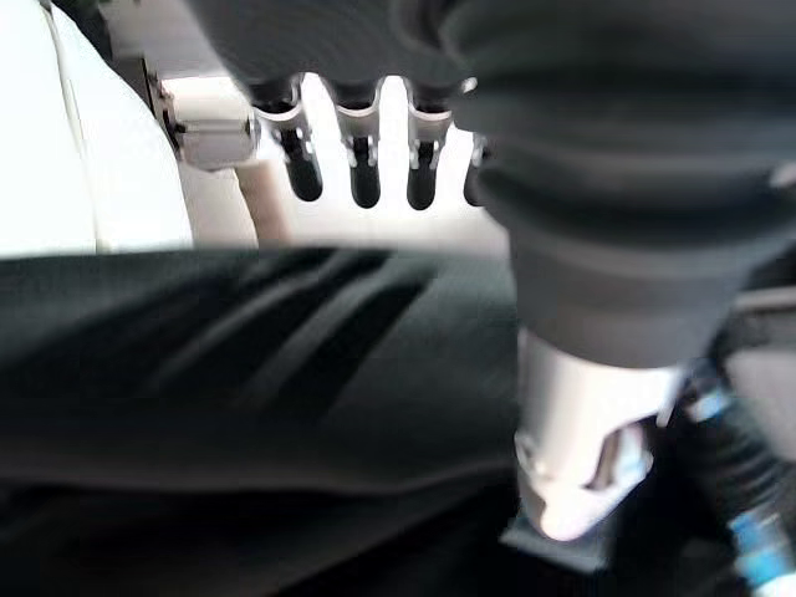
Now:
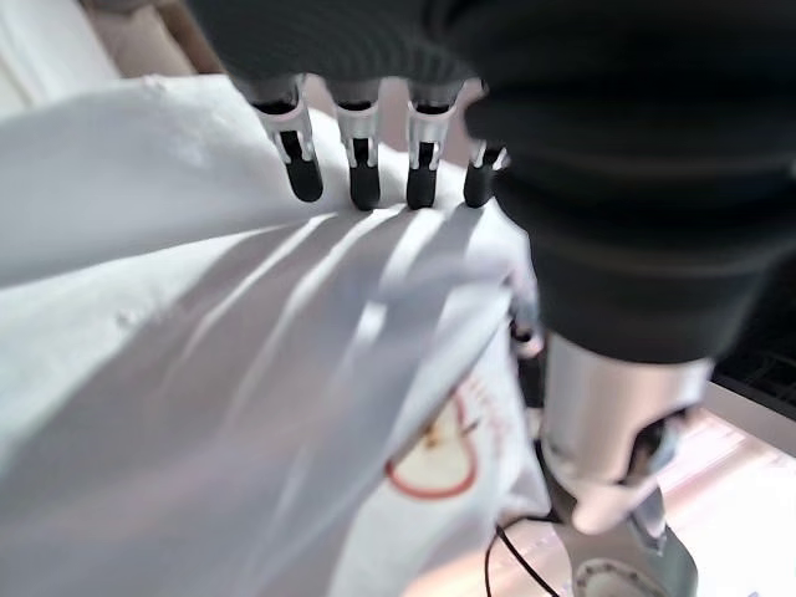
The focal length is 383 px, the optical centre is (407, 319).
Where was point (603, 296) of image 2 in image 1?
on the gripper
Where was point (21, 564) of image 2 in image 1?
out of view
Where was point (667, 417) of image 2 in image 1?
on the gripper
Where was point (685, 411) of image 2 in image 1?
on the gripper
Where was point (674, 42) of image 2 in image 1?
on the gripper
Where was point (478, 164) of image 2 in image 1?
on the gripper
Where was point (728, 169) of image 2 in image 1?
on the gripper
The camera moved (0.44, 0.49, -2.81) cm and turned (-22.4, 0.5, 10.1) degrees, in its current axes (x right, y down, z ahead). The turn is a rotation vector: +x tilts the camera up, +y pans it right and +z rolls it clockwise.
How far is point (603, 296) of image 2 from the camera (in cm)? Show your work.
Same point in image 1: it moves with the camera, so can't triangulate
Estimated depth ≈ 6.2 cm
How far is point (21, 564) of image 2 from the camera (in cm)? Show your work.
Same point in image 1: out of view, so can't triangulate
Estimated depth ≈ 10.3 cm
